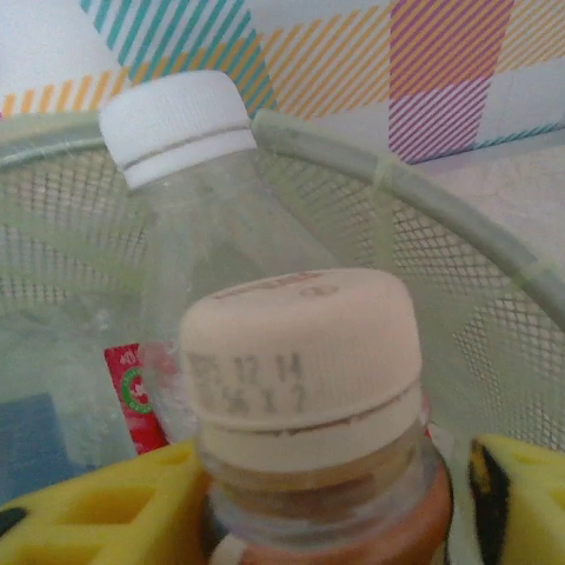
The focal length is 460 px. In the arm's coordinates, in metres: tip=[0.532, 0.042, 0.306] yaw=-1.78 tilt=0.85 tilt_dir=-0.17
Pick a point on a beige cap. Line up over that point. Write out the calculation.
Beige cap: at (303, 353)
Where the gripper would land: (351, 458)
Offset right in the image ≈ -0.004 m
Offset up in the image ≈ 0.010 m
Image right, in the arm's axes = (cos(yaw), sin(yaw)) = (cos(-1.78), sin(-1.78)) = (-0.208, -0.978)
Image up, in the arm's axes = (-sin(yaw), cos(yaw)) = (0.978, -0.208)
Move = offset right × image right + offset up × image up = -0.004 × (-0.208, -0.978) + 0.010 × (0.978, -0.208) = (0.011, 0.002) m
New position = tip + move = (0.532, 0.042) + (0.011, 0.002) = (0.543, 0.044) m
Length of the move = √(0.011² + 0.002²) = 0.011 m
Lined up already (within 0.02 m)? 0.011 < 0.02, so yes
